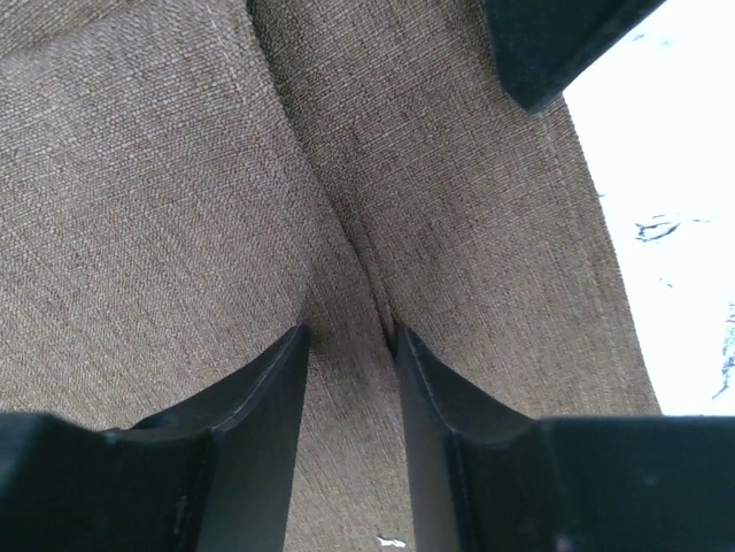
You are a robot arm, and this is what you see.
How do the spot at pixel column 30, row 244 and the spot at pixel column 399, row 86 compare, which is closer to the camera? the spot at pixel column 399, row 86
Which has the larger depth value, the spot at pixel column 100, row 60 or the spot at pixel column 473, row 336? the spot at pixel column 473, row 336
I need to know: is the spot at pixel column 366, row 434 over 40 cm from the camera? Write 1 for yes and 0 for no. 0
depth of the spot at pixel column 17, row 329 16 cm
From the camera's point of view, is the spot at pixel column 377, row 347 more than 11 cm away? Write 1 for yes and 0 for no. 1
